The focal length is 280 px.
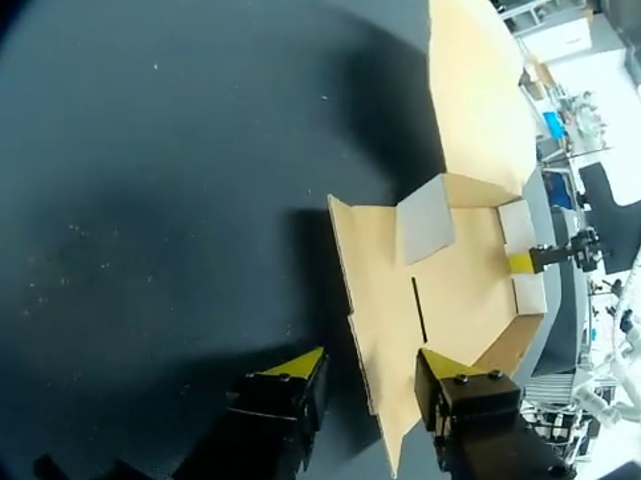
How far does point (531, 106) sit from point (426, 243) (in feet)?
5.308

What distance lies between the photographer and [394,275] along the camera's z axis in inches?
6.25

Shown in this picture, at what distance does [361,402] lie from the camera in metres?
0.131

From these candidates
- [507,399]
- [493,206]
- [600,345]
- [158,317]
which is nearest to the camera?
[507,399]

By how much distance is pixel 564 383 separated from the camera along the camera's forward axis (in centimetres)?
111.5

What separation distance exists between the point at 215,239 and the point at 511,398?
4.71 inches

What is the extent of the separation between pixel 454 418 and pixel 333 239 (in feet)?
0.329

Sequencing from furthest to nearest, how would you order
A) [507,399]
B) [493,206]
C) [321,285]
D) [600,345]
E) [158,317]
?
[600,345], [493,206], [321,285], [158,317], [507,399]

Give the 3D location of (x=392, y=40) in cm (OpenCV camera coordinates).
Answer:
(6.1, -20.3, 22.2)

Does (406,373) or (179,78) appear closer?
(179,78)

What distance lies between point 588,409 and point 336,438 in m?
1.979

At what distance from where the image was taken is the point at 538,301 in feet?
0.797

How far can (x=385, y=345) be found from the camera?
0.466 ft

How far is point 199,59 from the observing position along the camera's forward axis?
113 mm

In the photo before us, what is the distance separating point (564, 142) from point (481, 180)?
4440mm

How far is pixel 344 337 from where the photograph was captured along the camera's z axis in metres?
0.134

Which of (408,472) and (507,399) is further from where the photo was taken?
(408,472)

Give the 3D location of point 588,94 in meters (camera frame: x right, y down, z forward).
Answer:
(3.977, -2.443, 2.358)

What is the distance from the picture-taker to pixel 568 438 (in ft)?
2.989

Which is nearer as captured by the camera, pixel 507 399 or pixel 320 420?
pixel 507 399

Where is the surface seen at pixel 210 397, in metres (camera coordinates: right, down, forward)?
(-0.047, 0.060, 0.093)

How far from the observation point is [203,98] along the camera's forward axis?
0.113 metres

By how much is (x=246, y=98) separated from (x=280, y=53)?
0.046m
